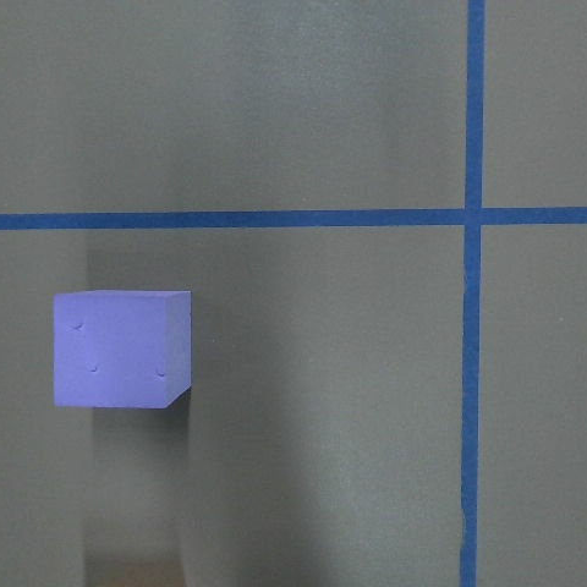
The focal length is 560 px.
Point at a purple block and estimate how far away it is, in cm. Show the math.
Position in the image: (120, 349)
Endpoints: (54, 349), (191, 349)
Size in pixels = 191 - 54 = 137 px
Physical size: about 7.9 cm
Distance from the camera = focal length * physical size / size in pixels = 560 * 7.9 / 137 = 32.3 cm
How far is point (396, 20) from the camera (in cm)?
33.8
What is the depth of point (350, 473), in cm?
35.2
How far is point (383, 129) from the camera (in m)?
0.342
